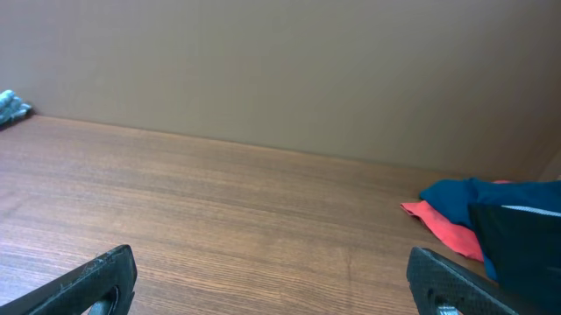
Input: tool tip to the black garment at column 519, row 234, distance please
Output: approximately 39.5cm
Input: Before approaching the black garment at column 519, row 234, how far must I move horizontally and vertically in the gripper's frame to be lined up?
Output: right 29.6cm, then down 16.1cm
